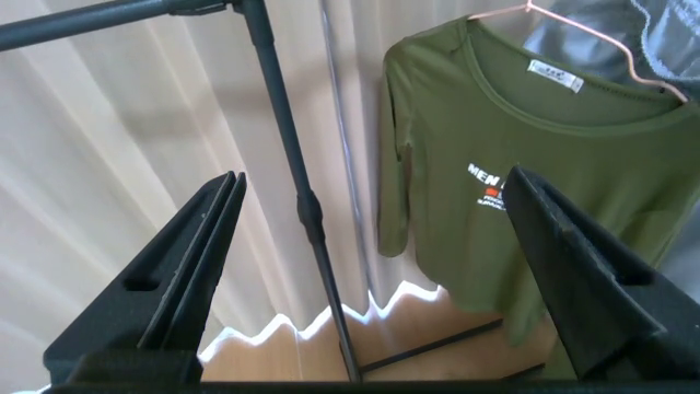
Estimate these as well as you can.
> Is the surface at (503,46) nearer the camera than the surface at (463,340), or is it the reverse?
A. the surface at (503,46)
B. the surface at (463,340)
A
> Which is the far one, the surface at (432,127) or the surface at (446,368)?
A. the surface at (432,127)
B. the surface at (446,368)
B
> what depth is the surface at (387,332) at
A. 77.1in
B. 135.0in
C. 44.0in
C
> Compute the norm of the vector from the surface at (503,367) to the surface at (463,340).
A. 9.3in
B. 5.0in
B
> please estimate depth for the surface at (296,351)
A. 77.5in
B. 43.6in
B
